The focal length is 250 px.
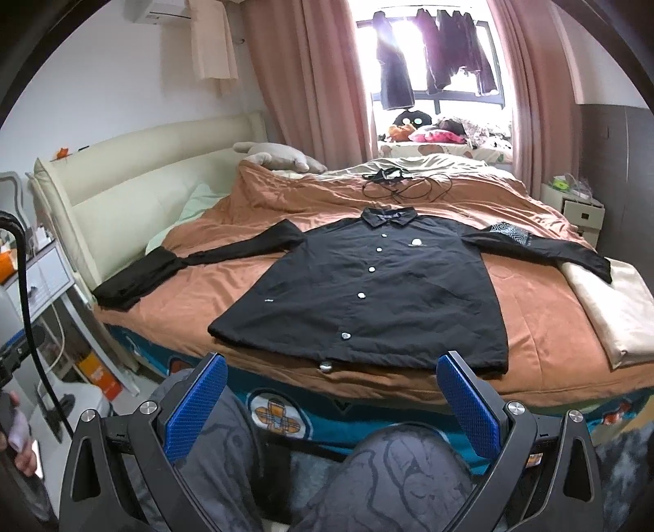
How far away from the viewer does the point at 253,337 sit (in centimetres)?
39.2

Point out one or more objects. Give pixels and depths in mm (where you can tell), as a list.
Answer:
- orange bedspread (544, 323): 317 mm
- black button-up jacket (368, 286): 482 mm
- beige folded cloth (613, 311)

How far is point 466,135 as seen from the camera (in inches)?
57.95

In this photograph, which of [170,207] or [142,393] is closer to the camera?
[142,393]

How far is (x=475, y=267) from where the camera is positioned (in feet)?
1.56

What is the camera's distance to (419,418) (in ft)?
1.24

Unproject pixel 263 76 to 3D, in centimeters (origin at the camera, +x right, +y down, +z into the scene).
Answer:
(-54.8, -165.5, 147.6)

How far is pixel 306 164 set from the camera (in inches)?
54.02

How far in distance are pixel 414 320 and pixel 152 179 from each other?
1359 mm

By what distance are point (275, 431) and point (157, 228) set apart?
3.556ft

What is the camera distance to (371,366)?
0.33 metres

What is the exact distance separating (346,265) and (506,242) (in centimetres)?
40.8

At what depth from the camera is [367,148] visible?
1.66 metres

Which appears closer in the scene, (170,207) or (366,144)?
(170,207)

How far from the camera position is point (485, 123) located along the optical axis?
4.744 feet

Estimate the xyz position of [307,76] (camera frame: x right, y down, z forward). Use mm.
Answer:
(-178, -1529, 1412)

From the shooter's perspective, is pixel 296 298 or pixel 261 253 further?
pixel 261 253

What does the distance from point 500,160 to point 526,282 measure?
1570mm
